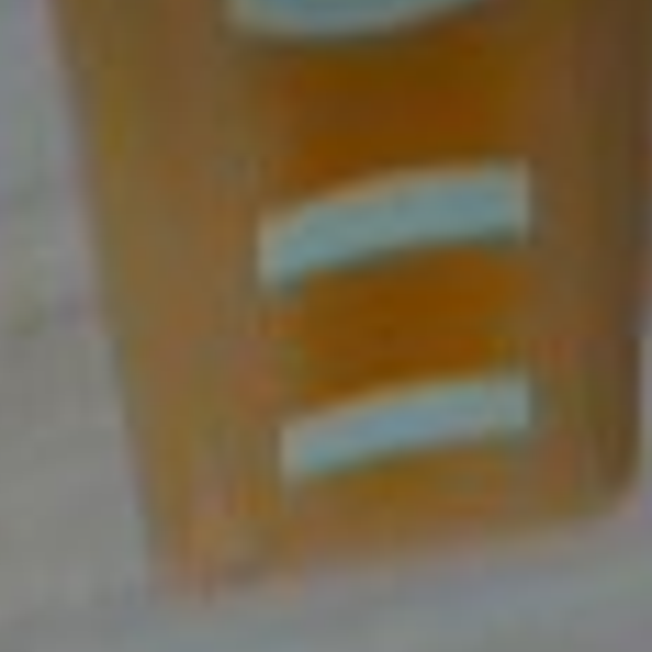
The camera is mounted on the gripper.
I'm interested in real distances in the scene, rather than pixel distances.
- How far is the point at (x=207, y=612) away from the point at (x=95, y=455)?
- 2.2 centimeters
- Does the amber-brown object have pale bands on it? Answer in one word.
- Yes
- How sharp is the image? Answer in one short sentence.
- The image is blurry and lacks fine detail.
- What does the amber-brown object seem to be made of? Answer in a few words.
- Translucent plastic or glass
- how far apart the point at (x=219, y=545) and the spot at (x=342, y=73)
- 3.8 centimeters
